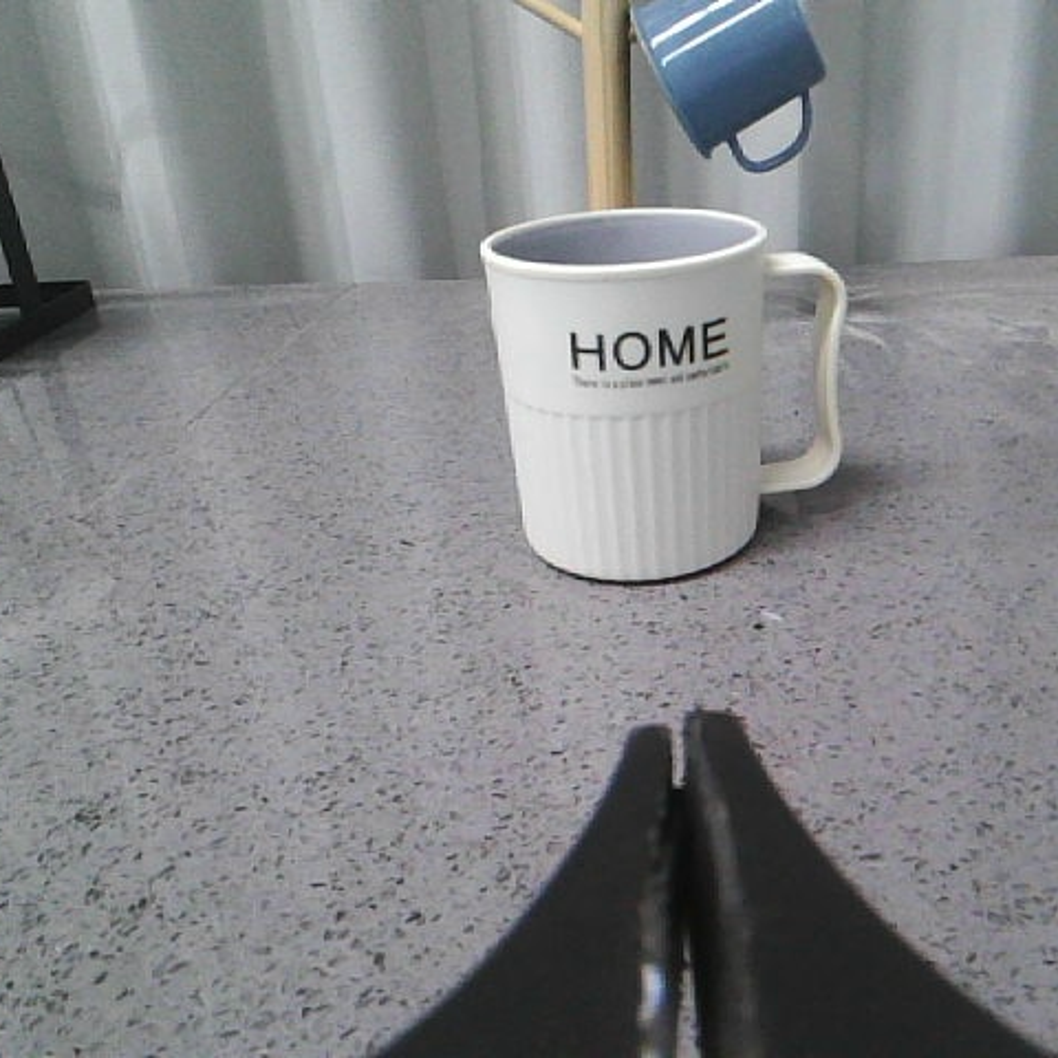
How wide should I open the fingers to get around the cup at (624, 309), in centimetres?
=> About 10.2 centimetres
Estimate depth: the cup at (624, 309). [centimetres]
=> About 26.8 centimetres
